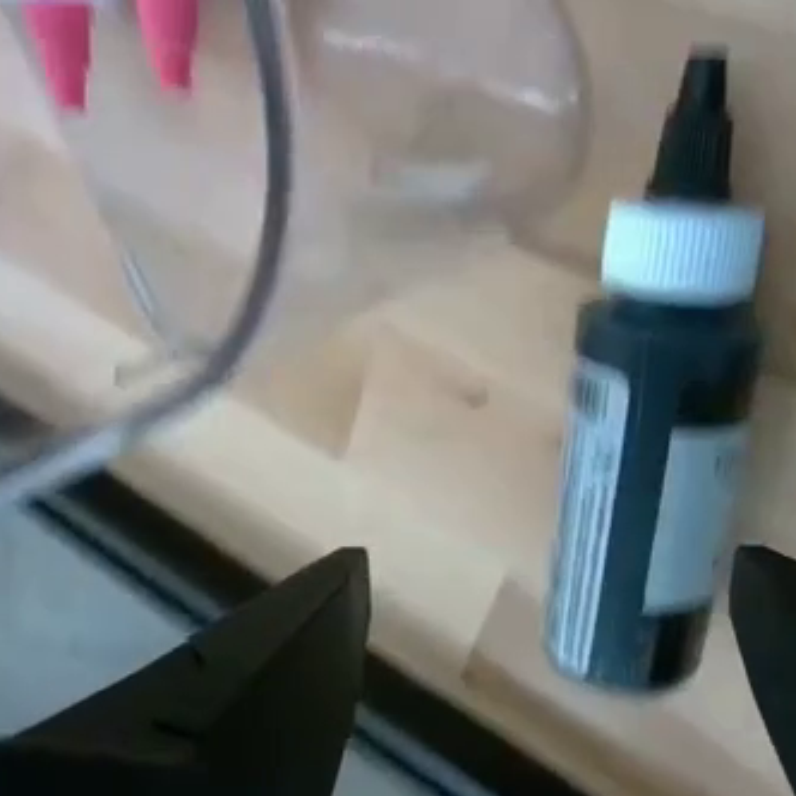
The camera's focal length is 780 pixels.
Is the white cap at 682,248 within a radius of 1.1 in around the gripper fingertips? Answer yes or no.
No.

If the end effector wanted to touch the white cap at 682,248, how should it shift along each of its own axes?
0.9 in right; 1.6 in up; 1.6 in forward.

